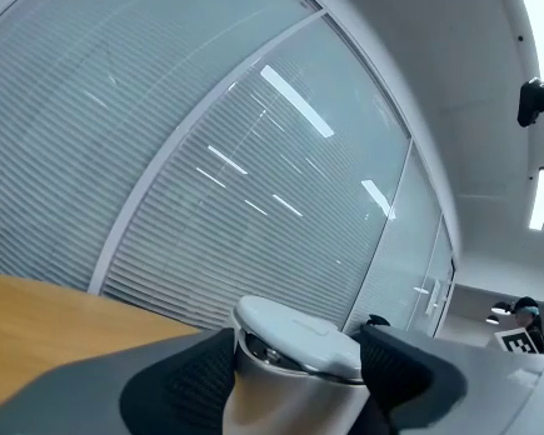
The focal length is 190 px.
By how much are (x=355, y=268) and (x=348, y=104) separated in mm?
899

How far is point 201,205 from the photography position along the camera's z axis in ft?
1.965

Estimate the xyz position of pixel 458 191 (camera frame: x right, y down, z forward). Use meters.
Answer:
(2.584, -0.447, 1.889)

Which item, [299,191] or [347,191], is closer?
[299,191]

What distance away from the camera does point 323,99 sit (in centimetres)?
80.8

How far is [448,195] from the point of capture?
1.700 metres

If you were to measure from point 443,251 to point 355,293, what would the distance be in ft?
5.935

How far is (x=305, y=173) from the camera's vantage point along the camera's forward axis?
2.534 feet

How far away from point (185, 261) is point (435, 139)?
2409 mm

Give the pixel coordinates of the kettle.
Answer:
[290, 354]

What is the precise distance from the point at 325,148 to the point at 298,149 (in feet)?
0.507

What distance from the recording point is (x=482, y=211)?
5.901 feet

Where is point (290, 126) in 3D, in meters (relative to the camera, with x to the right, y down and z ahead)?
(0.067, -0.368, 0.735)

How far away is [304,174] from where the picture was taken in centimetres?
76.9

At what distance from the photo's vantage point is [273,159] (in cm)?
70.5

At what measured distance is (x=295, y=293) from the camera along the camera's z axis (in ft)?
2.489

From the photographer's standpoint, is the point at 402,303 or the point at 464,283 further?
the point at 464,283

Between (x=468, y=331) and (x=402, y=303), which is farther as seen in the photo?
(x=468, y=331)
